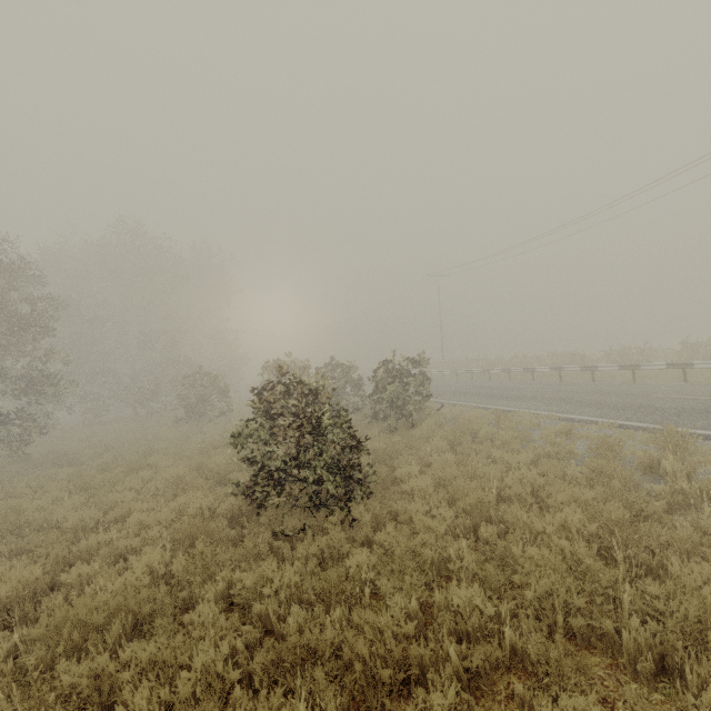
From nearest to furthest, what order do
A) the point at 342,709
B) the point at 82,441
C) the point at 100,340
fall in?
the point at 342,709, the point at 82,441, the point at 100,340

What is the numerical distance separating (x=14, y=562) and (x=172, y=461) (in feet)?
22.4

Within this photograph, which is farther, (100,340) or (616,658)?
(100,340)

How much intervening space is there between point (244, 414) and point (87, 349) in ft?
47.5

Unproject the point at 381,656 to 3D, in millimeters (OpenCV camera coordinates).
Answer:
(246, 2831, 3350)

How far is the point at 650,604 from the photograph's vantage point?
12.4 feet

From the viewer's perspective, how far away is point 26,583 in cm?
503

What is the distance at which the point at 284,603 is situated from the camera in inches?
172

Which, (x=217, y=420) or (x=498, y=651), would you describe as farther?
(x=217, y=420)

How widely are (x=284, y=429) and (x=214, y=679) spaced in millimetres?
3552

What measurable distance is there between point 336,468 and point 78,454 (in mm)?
16879

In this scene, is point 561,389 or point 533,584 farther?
point 561,389

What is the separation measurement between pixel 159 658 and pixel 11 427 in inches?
689

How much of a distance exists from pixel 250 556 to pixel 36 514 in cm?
631

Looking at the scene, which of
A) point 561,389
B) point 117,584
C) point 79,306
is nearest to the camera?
point 117,584

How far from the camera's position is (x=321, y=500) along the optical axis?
22.7 ft

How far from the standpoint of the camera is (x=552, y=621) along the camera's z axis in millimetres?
3617

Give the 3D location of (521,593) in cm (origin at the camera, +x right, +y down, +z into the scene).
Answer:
(187, 268, 400)

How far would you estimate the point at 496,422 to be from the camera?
480 inches

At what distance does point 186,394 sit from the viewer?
73.2ft

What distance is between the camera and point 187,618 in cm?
435

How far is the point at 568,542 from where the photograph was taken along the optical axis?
436 cm

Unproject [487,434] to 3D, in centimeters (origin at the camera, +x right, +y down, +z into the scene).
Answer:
(379, 229, 1023)
